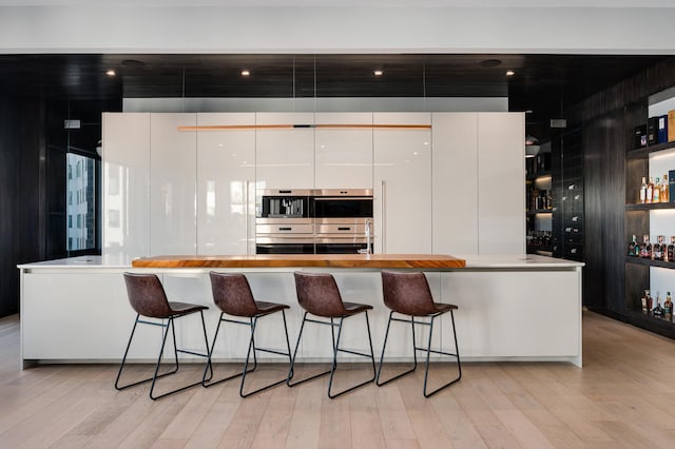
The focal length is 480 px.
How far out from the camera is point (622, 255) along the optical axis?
18.5 feet

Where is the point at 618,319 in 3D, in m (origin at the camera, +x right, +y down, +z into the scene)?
(3.38, 1.15, 5.79)

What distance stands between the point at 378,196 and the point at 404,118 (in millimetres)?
955

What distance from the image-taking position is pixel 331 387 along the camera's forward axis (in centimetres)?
344

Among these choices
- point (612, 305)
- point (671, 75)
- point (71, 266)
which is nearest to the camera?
point (71, 266)

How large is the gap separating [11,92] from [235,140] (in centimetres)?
300

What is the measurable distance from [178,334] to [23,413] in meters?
1.18

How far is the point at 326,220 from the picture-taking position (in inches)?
220

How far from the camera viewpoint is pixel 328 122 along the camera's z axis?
18.3ft

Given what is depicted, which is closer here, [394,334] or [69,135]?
[394,334]

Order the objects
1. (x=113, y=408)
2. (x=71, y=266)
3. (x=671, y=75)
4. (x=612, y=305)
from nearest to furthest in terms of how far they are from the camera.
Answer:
(x=113, y=408) < (x=71, y=266) < (x=671, y=75) < (x=612, y=305)

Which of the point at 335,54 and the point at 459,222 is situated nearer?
the point at 335,54

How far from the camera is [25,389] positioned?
3.46m

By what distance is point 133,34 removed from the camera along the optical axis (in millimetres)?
4109

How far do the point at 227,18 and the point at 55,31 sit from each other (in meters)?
1.45

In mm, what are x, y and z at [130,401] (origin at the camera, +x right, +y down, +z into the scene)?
(-1390, 1185, 3232)

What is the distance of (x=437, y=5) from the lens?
409cm

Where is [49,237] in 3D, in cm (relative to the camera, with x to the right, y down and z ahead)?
(-383, 18, 640)

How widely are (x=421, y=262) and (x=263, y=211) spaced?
254 cm

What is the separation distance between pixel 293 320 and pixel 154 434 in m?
1.47

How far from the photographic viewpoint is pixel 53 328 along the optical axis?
155 inches

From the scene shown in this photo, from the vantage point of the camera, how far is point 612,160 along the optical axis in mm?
5824

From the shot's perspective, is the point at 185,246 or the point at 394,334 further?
the point at 185,246
